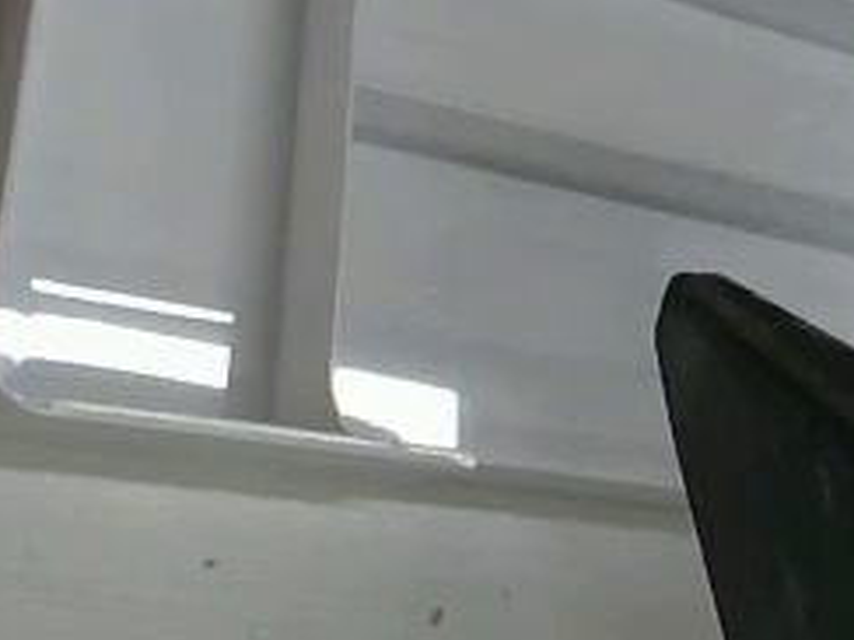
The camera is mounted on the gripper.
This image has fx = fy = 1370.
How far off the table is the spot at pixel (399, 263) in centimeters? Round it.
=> 0
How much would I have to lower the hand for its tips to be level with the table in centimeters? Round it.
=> 23
